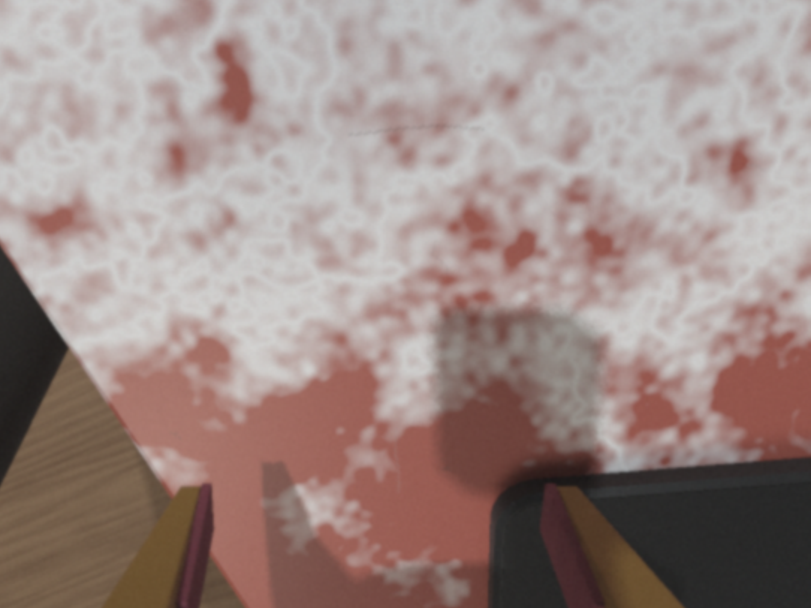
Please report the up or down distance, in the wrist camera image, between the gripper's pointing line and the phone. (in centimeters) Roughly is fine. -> 4 centimetres down in the tool frame.
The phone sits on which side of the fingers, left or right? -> I'm going with right.
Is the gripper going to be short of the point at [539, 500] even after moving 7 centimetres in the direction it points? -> No
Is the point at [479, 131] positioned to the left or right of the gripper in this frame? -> Looks like right.
